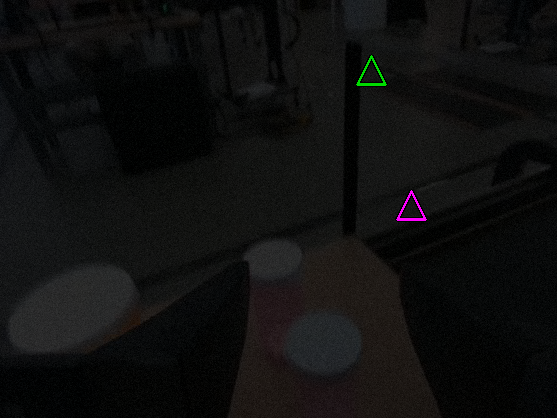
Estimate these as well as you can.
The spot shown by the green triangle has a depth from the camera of 3.83 metres.
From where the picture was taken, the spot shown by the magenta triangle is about 1.83 metres away.
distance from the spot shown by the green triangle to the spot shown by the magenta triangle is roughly 2.46 metres
